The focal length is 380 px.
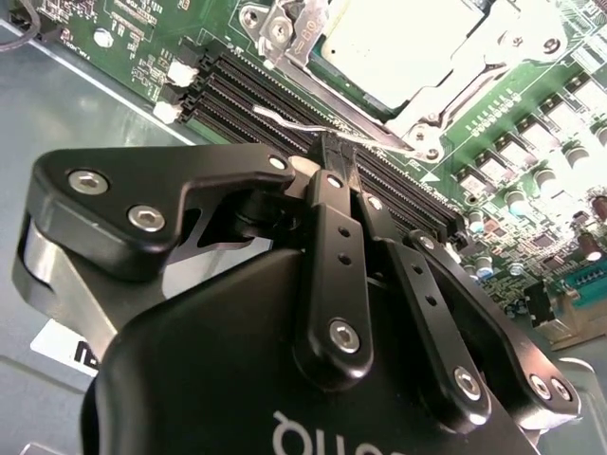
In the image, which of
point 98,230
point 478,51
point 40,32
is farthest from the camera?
point 40,32

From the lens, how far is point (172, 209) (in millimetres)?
79

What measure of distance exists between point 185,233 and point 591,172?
16.7 cm

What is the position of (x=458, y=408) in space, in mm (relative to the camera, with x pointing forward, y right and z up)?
(68, 29, -33)

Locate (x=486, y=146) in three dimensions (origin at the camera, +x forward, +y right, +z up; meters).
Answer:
(0.162, 0.080, 0.035)

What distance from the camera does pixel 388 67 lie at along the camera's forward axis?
0.464 feet

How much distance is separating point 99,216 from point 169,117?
11.0cm

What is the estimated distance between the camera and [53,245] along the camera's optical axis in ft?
0.235

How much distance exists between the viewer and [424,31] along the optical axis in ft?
0.431

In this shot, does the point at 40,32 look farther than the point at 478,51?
Yes

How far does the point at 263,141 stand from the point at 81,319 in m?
0.127

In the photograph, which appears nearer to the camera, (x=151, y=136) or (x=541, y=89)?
(x=541, y=89)

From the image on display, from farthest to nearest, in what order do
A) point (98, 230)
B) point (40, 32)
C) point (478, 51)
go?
point (40, 32) → point (478, 51) → point (98, 230)

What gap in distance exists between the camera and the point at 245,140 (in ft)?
0.602

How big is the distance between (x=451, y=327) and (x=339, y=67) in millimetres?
104

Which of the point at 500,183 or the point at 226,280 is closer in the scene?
the point at 226,280

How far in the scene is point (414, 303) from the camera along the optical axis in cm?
8.9

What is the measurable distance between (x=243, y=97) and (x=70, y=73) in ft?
0.264

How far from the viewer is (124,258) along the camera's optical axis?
70mm

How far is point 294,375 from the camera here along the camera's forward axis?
6.6 centimetres

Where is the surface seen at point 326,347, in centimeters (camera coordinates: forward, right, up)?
(6.5, 0.4, -2.1)

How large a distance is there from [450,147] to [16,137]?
0.174m

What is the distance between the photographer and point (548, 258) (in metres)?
0.193
